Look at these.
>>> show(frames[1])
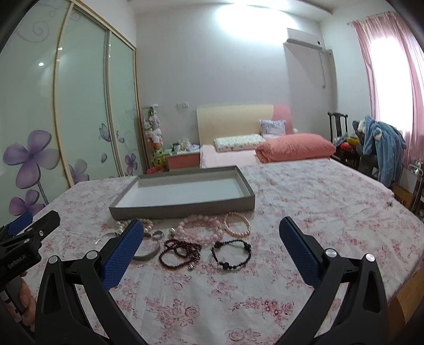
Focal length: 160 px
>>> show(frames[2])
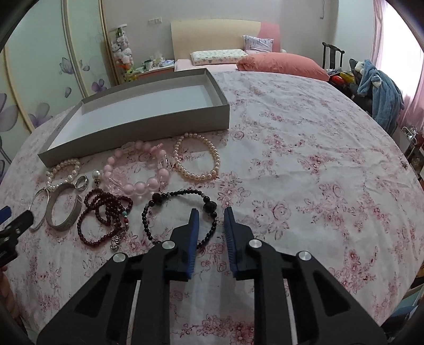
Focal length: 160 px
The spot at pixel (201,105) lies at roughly 0.25 m from the camera.
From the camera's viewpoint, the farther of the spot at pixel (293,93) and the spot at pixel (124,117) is the spot at pixel (293,93).
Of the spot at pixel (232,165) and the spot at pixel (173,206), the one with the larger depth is the spot at pixel (232,165).
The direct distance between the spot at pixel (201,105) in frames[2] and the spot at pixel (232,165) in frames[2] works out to 0.14 m.
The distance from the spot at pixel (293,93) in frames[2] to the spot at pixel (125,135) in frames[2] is 0.33 m.
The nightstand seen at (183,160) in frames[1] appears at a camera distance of 2.18 m.
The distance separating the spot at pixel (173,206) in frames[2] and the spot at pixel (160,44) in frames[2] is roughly 2.31 m.
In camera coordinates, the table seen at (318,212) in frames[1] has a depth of 0.28 m.
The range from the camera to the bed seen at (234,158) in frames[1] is 1.73 m.
